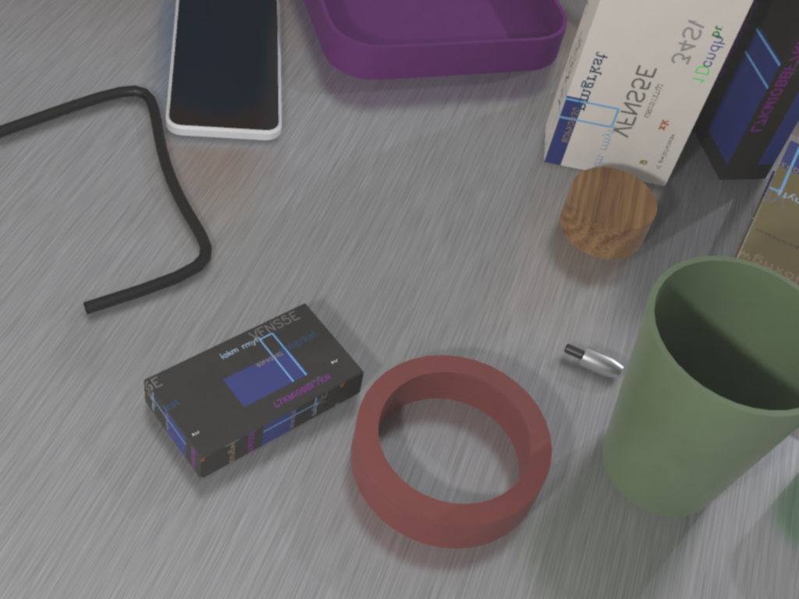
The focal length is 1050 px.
Depth reading at point 545,173? Use centimeters. Round it. Reply in plain English.
Along the camera's viewing axis, point 545,173 is 68 cm out.
Depth reading at point 772,170? Use centimeters. Round it. Reply in plain English.
Along the camera's viewing axis, point 772,170 is 72 cm out.
Depth reading at the cylinder at 608,213? Use centimeters. Round it. Reply in plain English.
Along the camera's viewing axis, the cylinder at 608,213 is 63 cm out.
Depth reading at the box at 252,388? Use centimeters. Round it. Reply in plain English.
Along the camera's viewing axis, the box at 252,388 is 52 cm out.
